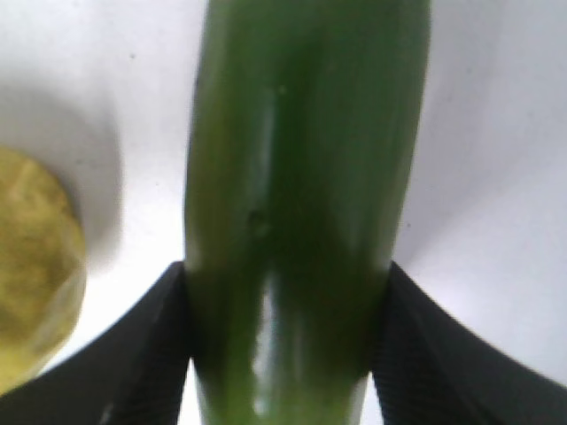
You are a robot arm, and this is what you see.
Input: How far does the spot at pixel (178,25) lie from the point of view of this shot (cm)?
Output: 10.3 cm
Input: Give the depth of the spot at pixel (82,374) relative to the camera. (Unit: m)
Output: 0.068 m
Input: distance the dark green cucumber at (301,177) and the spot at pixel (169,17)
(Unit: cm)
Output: 5.7 cm
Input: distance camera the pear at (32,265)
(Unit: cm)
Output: 9.2 cm
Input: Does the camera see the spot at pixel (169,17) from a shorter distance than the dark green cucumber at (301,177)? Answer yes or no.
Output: No
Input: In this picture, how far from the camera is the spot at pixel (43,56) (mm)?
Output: 113 mm
